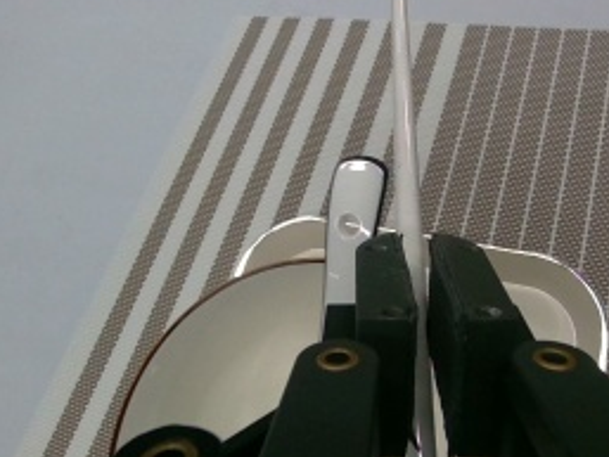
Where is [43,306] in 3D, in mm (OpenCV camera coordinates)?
(-135, 41, 287)

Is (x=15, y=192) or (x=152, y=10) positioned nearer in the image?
(x=15, y=192)

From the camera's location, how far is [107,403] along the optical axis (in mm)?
247

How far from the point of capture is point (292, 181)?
26.7cm

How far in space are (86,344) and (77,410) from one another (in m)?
0.032

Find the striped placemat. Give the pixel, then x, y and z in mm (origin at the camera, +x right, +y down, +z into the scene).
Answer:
(605, 140), at (136, -40, 217)

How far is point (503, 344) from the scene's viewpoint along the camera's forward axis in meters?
0.070

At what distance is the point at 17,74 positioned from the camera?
0.389 meters

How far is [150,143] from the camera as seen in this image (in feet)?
1.031

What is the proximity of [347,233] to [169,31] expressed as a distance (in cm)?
26.0

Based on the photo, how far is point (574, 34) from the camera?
0.248 meters

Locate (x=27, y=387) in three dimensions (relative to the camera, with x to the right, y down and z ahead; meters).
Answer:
(-0.134, 0.078, 0.268)

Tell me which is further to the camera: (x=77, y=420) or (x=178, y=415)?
(x=77, y=420)

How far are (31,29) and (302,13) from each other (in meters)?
0.216

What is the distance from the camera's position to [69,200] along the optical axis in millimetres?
317

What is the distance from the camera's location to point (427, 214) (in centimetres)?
23.3

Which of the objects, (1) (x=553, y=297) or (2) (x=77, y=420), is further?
(2) (x=77, y=420)

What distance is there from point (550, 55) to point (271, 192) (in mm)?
157
